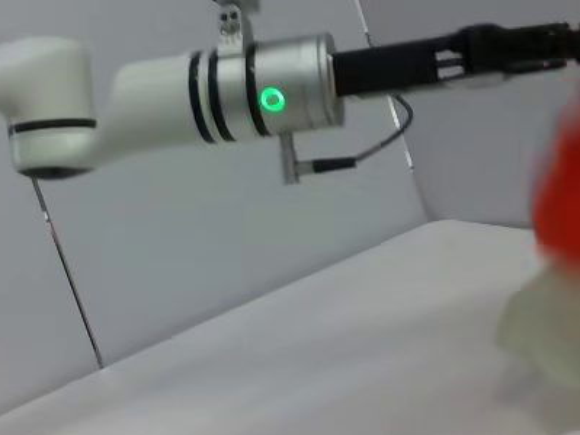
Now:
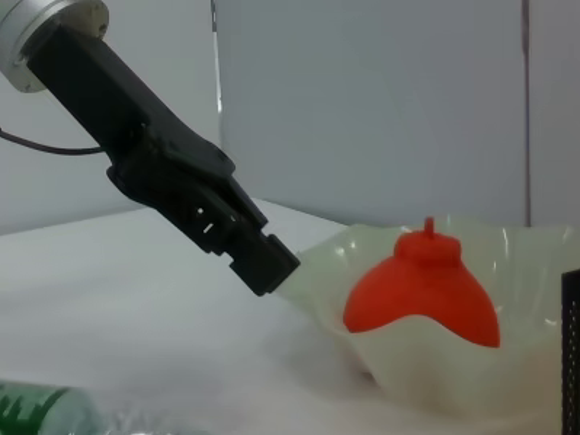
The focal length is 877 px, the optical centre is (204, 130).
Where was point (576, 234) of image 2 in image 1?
out of view
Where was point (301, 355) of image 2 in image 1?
[548, 397]
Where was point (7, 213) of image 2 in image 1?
[227, 290]
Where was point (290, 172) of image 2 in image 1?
[491, 190]
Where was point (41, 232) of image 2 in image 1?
[262, 301]
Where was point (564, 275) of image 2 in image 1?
out of view
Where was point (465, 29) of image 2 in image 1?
out of view
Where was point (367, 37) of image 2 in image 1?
hidden
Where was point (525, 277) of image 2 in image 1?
out of view
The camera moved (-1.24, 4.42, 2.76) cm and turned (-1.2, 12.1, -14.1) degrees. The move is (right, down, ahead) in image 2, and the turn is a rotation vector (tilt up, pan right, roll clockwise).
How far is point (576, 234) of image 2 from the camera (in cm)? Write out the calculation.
Same point in image 1: out of view, so can't triangulate
Estimated depth ≈ 55.7 cm
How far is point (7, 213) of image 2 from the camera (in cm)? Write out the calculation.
Same point in image 1: (227, 290)
Lens distortion: small
Without the rotation = (227, 290) rotated by (1.2, -12.1, 14.1) degrees = (3, 252)
Disparity in y = 252 - 213 = 39 px
Pixels from centre = 252 - 130 = 122 px
Depth = (focal length · move down - pixels from centre · move ahead) / disparity = (877 · 4.42 - 122 · 2.76) / 39 = (3876.34 - 336.72) / 39 = 3539.62 / 39 = 90.8 cm
